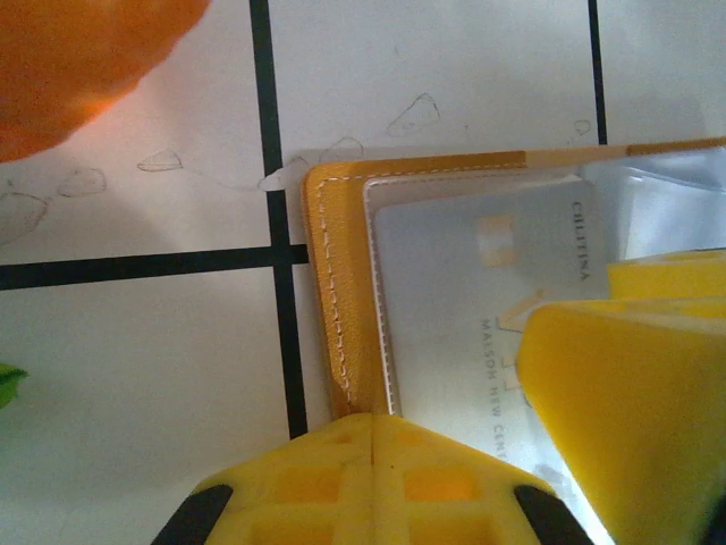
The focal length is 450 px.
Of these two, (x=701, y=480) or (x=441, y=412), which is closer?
(x=701, y=480)

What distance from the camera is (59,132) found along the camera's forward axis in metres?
0.073

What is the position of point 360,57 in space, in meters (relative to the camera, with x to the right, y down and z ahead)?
(0.000, -0.048, 0.098)

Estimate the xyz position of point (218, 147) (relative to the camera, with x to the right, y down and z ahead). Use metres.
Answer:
(-0.027, -0.024, 0.085)

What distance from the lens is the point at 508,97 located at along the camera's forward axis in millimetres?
116

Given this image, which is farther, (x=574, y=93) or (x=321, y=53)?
(x=574, y=93)

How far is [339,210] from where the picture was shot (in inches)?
3.48

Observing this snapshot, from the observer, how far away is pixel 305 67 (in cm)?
9.2

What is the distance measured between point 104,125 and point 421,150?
2.54 inches

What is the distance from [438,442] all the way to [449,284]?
0.101ft

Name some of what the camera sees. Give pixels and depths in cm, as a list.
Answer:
- tan card holder (340, 295): 8.8 cm

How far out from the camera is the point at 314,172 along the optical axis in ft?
0.294

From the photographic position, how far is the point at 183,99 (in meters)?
0.082

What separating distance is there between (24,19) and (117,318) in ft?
0.161

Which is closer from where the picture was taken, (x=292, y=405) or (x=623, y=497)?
(x=623, y=497)

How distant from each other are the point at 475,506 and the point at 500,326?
0.143ft

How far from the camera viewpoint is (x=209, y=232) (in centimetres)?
8.4

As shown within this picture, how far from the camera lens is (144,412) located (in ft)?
0.259
